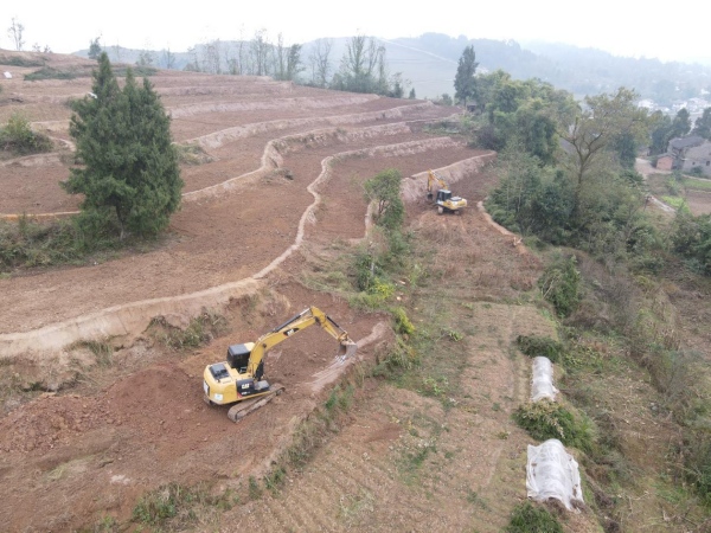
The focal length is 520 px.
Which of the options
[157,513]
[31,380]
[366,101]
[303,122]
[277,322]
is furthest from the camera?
[366,101]

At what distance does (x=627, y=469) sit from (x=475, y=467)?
4420 millimetres

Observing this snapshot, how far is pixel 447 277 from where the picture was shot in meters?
23.7

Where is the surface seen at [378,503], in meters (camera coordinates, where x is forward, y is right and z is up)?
(11.05, 0.49, -5.07)

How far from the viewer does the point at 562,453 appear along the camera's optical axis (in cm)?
1253

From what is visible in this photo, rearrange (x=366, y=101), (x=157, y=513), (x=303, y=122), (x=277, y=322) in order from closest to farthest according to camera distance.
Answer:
1. (x=157, y=513)
2. (x=277, y=322)
3. (x=303, y=122)
4. (x=366, y=101)

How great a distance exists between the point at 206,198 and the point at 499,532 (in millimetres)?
18901

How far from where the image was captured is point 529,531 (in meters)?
10.5

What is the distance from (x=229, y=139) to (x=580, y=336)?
25431 millimetres

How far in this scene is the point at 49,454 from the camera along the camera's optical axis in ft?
35.8

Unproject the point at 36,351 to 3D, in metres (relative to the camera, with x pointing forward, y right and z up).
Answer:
(12.87, -7.94, -2.11)

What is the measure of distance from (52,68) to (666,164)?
66.9 metres

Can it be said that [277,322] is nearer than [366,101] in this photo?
Yes

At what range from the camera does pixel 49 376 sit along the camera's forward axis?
12.8 metres

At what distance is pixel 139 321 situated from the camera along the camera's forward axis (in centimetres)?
1463

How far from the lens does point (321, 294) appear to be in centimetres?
1845

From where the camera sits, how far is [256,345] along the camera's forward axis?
1231cm

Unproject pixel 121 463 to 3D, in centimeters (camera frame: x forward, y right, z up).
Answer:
(1085, -491, -414)

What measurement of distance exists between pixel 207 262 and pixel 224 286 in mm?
2160

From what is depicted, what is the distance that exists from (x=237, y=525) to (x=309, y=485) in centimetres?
185

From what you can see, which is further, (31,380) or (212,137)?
(212,137)

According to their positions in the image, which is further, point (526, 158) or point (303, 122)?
point (303, 122)

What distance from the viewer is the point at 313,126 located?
4334 centimetres
